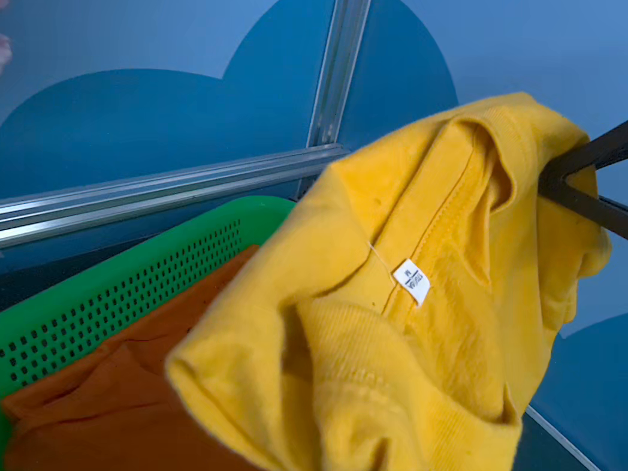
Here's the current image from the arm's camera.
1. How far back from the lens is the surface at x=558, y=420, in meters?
About 0.489 m.
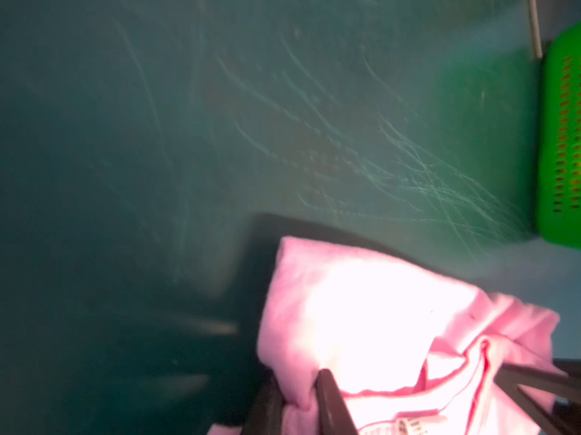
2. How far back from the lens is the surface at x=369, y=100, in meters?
About 0.111 m.
